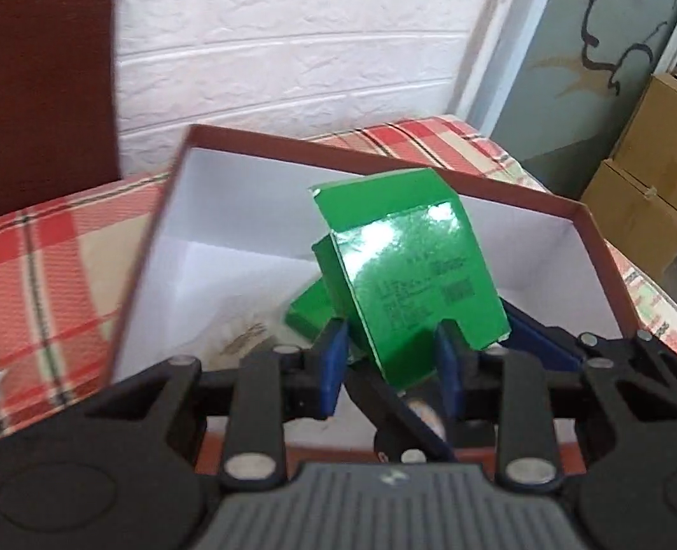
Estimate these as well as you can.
What's the camera depth reading for the point at column 658, row 274? Reply in plain English.
105.2 centimeters or so.
does the open red box seen at column 587, row 250 exceed 20 centimeters in distance from the camera
Return a boolean.
True
Say the depth of the checked worktop seen at column 21, row 256. Reply in plain English.
Roughly 29.4 centimeters from the viewpoint.
